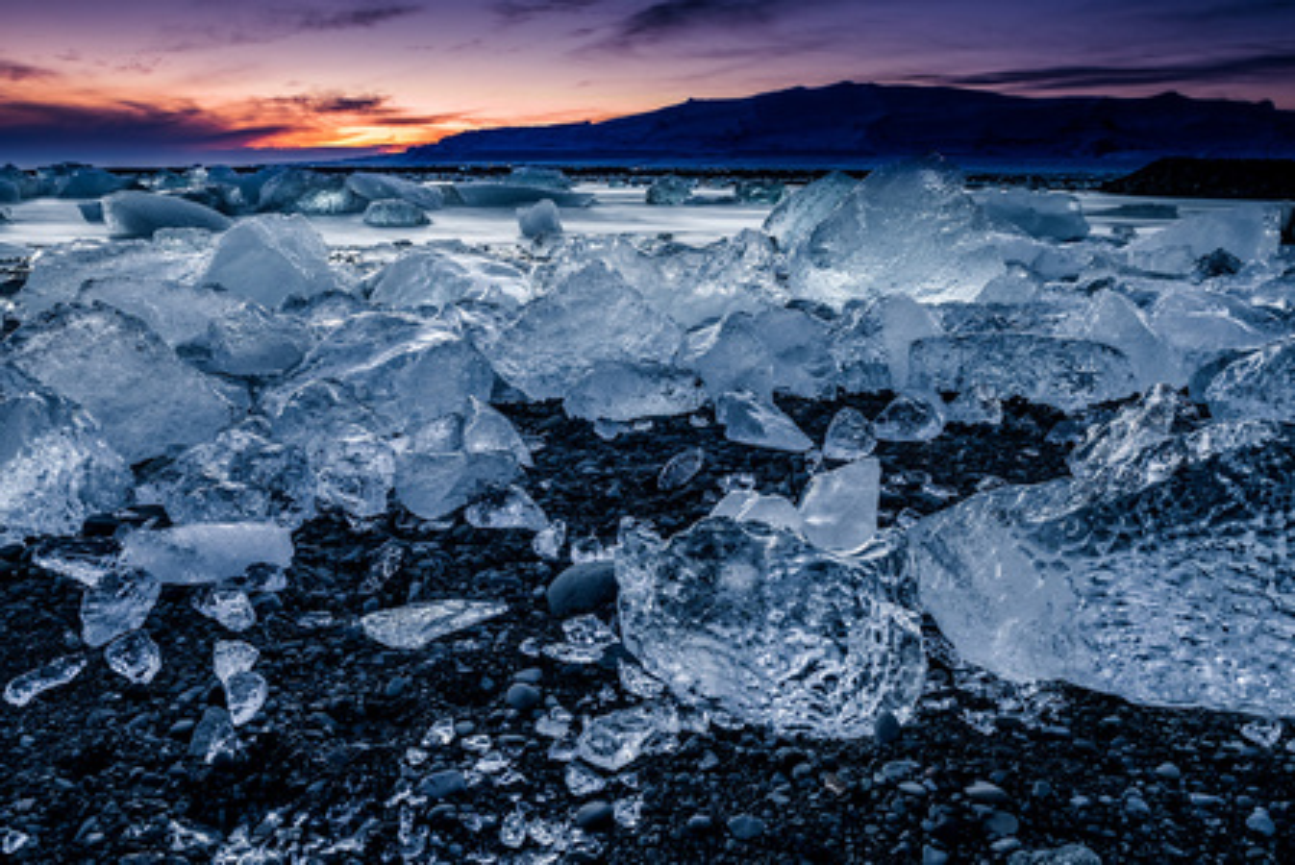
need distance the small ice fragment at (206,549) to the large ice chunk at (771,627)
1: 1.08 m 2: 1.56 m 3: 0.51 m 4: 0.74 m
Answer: 1
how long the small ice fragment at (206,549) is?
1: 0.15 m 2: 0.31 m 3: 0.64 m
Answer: 2
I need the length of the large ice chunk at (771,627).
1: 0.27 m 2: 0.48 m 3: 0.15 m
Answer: 2
